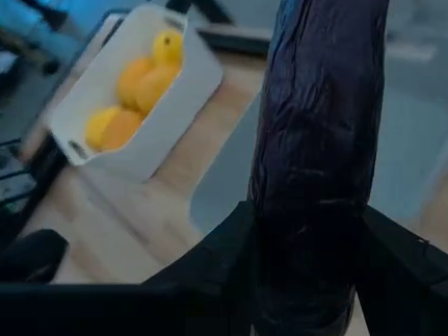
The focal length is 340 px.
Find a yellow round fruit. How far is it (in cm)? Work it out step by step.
Position in the image: (98, 123)
Edges: (89, 145), (108, 108)
Span in pixels = √((108 - 89)² + (145 - 108)²) = 42 px
Real span ≈ 5.1 cm
Depth = focal length × real span / span in pixels = 340 × 5.1 / 42 = 41.3 cm
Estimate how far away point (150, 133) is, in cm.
37.5
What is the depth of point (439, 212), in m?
0.24
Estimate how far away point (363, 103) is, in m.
0.09
